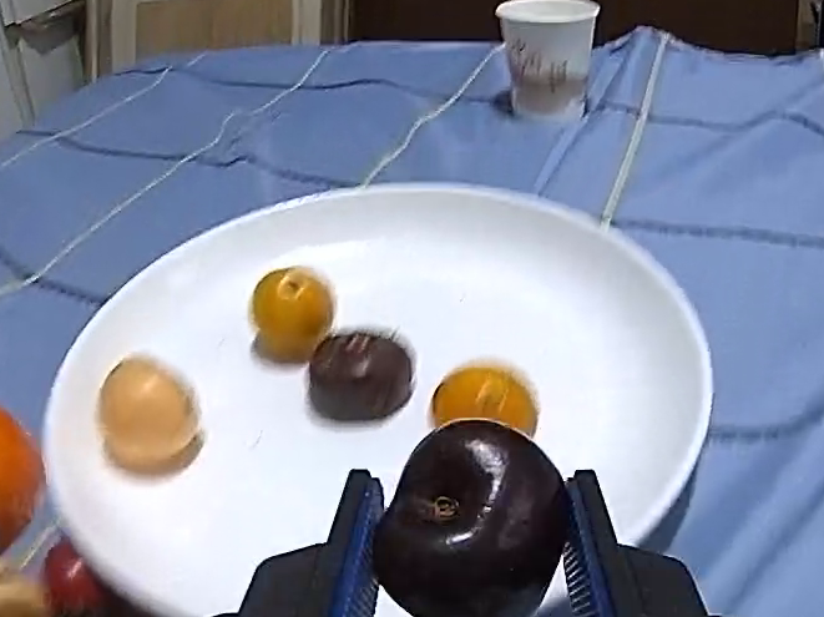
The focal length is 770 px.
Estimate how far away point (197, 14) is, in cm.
143.1
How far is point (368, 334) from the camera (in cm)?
30.4
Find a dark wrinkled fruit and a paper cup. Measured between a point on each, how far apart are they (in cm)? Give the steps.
Dark wrinkled fruit: at (473, 527), depth ≈ 10.9 cm
Paper cup: at (549, 33), depth ≈ 50.9 cm
Gap across the image ≈ 22.4 cm
Depth gap = 50.9 − 10.9 = 40.0 cm
Straight-line distance = √(gap across the image² + depth gap²) = √(22.4² + 40.0²) = 45.8 cm
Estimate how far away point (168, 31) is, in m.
1.457
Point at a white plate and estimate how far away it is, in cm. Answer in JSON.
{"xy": [480, 274], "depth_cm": 36.6}
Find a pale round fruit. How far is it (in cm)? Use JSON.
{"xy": [147, 415], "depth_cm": 26.2}
